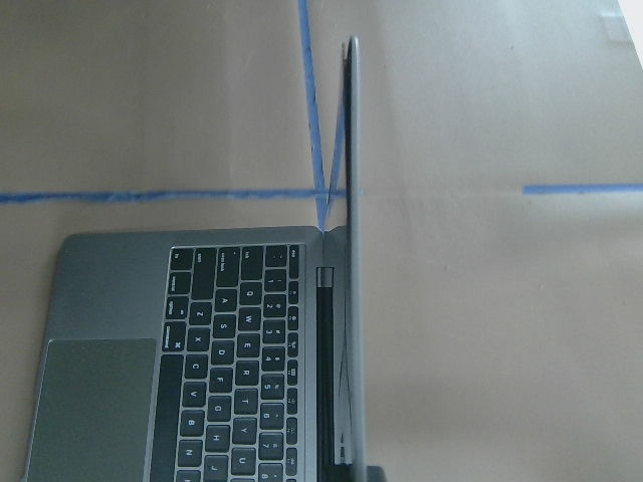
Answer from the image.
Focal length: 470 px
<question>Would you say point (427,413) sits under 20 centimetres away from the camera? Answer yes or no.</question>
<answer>No</answer>
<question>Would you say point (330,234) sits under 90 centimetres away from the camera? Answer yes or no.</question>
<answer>Yes</answer>
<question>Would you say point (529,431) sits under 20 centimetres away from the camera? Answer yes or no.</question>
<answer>No</answer>
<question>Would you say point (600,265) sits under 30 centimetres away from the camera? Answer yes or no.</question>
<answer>No</answer>
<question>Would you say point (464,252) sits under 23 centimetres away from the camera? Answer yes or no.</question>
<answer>No</answer>
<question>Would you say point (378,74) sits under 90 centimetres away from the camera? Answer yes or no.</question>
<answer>Yes</answer>
